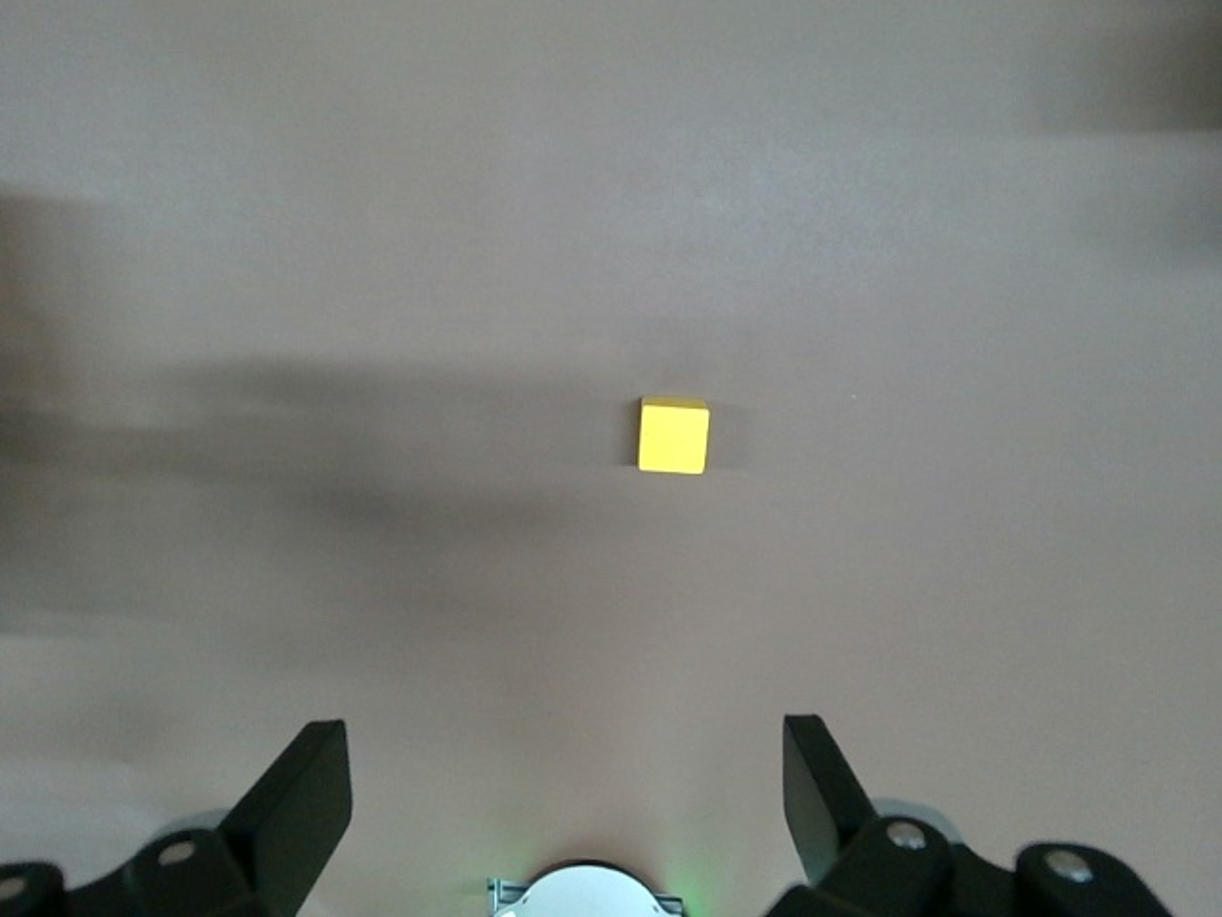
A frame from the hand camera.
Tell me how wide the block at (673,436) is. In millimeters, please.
53 millimeters
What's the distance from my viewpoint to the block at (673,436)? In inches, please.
21.5 inches
